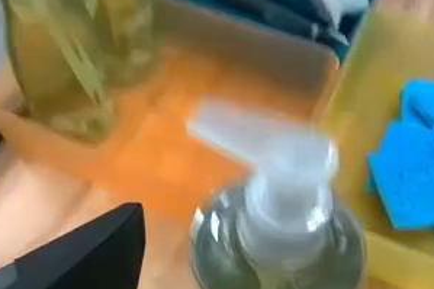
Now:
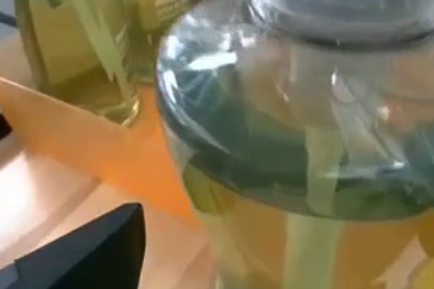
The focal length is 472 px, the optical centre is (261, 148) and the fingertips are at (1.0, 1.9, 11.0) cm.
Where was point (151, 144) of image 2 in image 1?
[126, 155]
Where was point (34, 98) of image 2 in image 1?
[28, 126]
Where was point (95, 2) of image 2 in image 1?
[73, 36]
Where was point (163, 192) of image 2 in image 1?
[145, 194]
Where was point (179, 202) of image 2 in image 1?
[160, 202]
